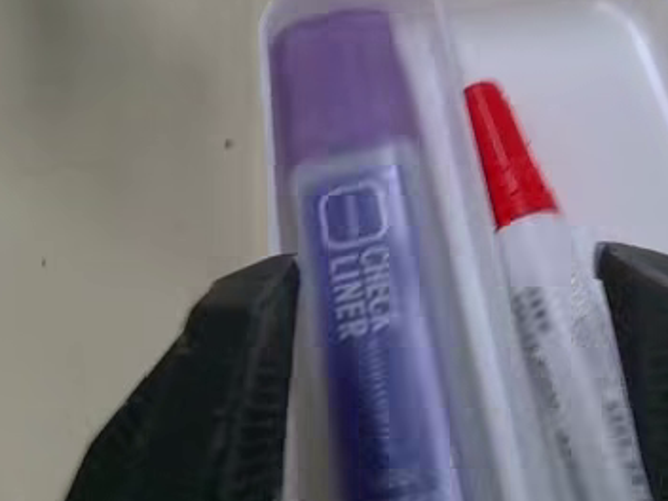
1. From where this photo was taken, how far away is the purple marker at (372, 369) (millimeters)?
125
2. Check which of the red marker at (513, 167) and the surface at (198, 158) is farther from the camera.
surface at (198, 158)
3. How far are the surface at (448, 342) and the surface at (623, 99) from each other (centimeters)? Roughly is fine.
8
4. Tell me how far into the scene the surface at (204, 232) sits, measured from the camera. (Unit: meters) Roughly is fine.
0.17
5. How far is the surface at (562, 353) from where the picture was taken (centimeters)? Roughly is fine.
13
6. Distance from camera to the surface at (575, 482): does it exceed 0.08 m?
Yes.
